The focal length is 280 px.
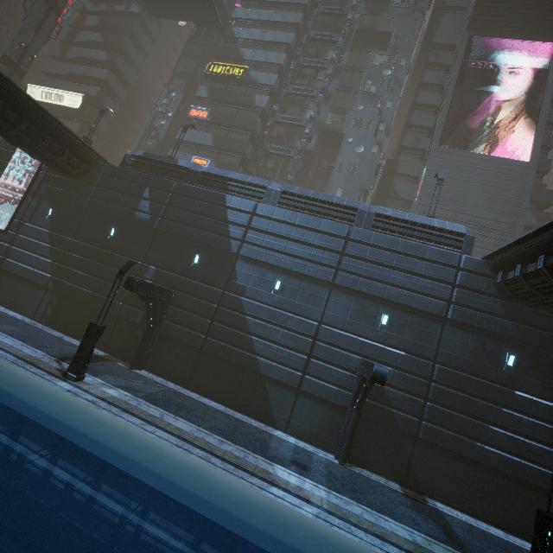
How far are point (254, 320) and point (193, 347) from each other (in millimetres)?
4035

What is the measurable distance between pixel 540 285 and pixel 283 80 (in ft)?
113

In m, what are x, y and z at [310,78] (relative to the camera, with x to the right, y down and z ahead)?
(4.26, -24.77, 34.53)

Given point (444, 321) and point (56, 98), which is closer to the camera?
point (444, 321)

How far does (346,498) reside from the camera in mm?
10227

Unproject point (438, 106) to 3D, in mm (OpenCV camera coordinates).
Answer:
(19025, -19938, 32469)

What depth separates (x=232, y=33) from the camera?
34094 millimetres

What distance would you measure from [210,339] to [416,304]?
11525mm

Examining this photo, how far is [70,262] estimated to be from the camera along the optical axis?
18.8 meters

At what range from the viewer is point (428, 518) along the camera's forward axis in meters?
10.8

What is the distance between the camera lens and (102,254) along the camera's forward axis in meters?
18.5

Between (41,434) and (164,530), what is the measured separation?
4.64 m

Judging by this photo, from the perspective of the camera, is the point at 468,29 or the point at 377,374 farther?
the point at 468,29

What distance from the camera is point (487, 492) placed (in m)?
12.5

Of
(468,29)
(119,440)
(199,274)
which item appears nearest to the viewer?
(119,440)

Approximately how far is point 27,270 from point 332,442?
22.5 meters

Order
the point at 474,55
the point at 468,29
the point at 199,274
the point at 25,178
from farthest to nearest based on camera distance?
1. the point at 474,55
2. the point at 468,29
3. the point at 25,178
4. the point at 199,274

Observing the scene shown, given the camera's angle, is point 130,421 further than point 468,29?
No

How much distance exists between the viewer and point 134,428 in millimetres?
9836

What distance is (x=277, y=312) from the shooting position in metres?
15.7

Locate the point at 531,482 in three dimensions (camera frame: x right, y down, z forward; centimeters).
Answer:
(1125, 908, 1218)

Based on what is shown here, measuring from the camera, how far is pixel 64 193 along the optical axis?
20188mm

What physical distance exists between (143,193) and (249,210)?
25.7ft
